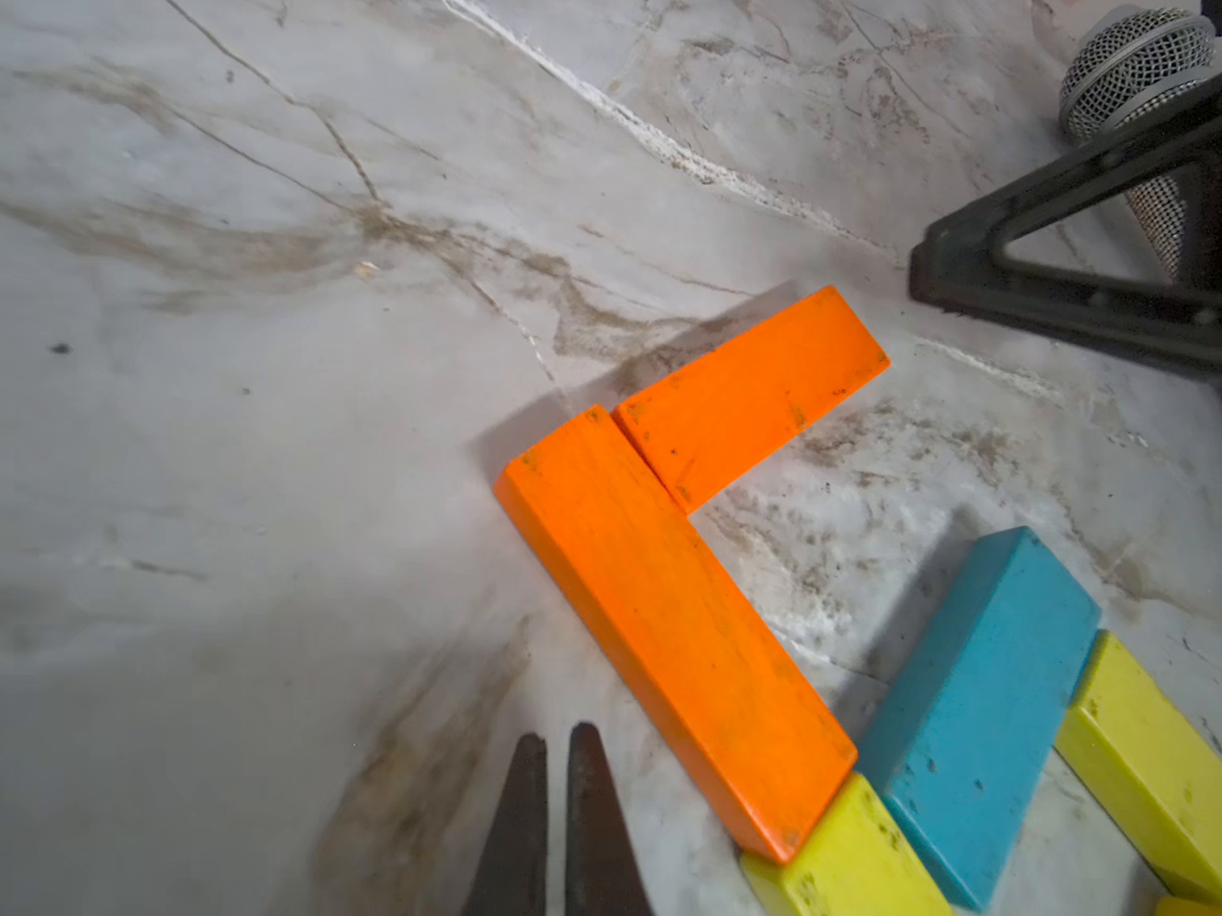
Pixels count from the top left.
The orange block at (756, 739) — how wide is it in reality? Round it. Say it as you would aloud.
Three centimetres.
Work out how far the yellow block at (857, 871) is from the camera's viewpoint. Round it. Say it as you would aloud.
Ten centimetres.
